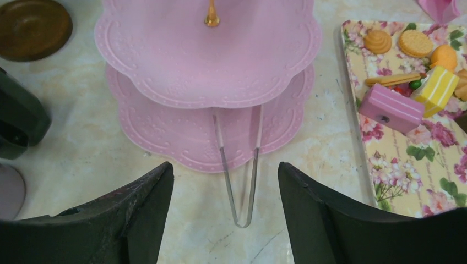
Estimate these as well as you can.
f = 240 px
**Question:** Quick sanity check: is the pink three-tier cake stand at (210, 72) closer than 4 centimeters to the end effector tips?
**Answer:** No.

